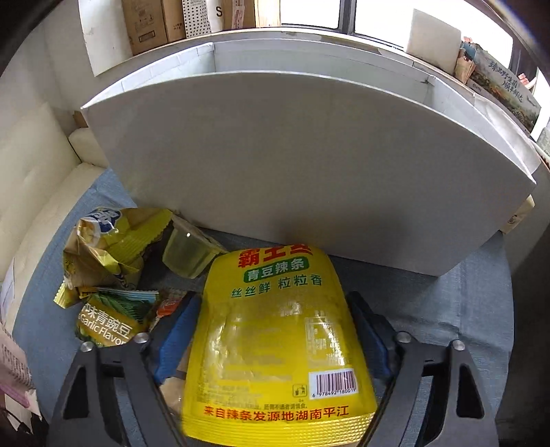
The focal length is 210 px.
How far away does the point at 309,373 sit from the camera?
0.074 m

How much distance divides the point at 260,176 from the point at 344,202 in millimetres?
45

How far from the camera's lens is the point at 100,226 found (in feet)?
0.339

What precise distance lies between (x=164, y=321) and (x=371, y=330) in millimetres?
91

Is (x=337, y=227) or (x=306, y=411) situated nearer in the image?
(x=306, y=411)

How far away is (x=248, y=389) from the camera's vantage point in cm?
7.3

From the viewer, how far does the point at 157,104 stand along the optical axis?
2.90 inches

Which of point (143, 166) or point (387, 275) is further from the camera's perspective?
point (387, 275)

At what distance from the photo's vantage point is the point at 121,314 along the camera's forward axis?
0.346 ft

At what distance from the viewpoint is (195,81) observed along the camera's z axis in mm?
63

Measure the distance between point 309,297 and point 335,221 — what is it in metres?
0.047

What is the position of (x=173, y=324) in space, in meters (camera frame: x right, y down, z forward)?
(-0.043, 0.038, 0.080)

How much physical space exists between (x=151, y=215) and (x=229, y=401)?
13.3cm

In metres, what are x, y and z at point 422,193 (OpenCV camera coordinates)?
(0.073, -0.021, 0.081)

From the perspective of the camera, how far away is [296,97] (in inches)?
2.50

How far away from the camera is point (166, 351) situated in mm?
69

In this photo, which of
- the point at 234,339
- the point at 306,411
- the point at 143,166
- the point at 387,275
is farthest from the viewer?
the point at 387,275

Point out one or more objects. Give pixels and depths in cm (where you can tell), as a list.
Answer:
- green pea packet [106,324]: 9.6 cm
- clear jelly cup [186,253]
- blue worktop [481,303]
- yellow pouch [275,340]: 8.7 cm
- crumpled yellow chip bag [109,247]: 10.4 cm
